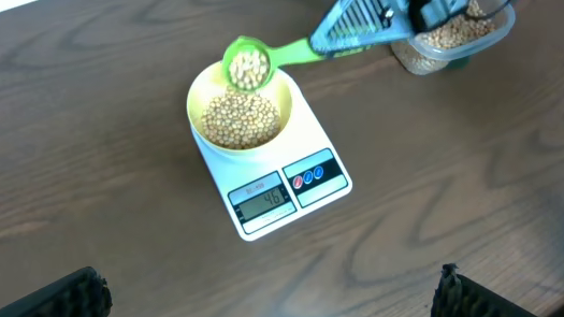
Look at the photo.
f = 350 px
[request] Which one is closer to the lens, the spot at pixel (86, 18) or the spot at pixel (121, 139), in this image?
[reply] The spot at pixel (121, 139).
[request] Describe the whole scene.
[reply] A white digital scale sits on a dark wood-grain surface with a pale yellow bowl of small round tan grains on top of it. A blue and black tool holds a green spoon loaded with grains over the bowl, and a clear container with more grains is at the top right. Dark gripper fingers show at the two bottom corners.
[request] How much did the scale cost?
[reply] The photo can't show that.
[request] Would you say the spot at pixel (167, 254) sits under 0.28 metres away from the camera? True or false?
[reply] False.
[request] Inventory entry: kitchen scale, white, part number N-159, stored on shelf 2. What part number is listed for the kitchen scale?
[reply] N-159
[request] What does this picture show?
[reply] A green spoon full of small round tan grains is held over a pale yellow bowl of the same grains, which sits on a white digital scale.
